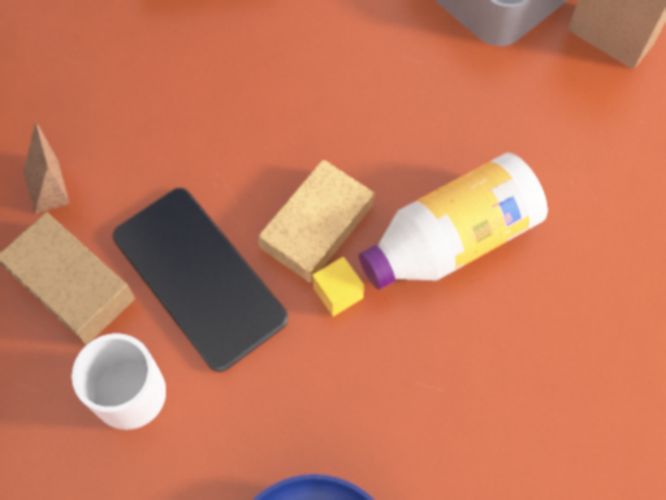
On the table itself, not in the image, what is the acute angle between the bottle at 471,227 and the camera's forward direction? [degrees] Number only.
60

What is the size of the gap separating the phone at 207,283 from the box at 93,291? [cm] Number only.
1.3

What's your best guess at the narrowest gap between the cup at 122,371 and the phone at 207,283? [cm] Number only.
3.0

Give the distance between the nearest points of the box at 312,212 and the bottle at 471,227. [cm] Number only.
2.3

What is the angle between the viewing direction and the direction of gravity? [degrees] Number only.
24

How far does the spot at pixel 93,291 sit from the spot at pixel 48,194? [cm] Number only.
9.2

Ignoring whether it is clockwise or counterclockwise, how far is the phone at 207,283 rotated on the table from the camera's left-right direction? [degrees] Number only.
52

